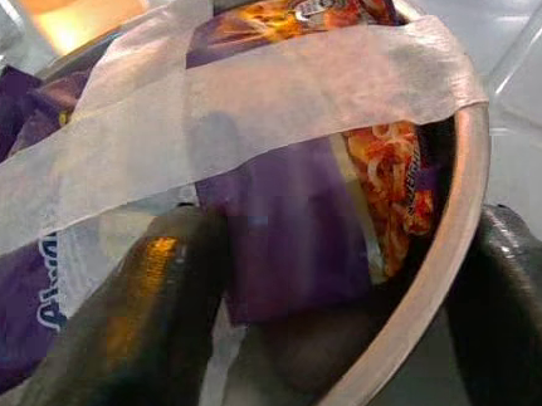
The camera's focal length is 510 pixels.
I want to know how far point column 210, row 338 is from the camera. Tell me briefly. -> Roughly 9.1 cm.
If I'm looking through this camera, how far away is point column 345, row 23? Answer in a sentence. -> That's 11.7 cm.
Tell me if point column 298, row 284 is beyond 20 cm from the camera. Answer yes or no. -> no
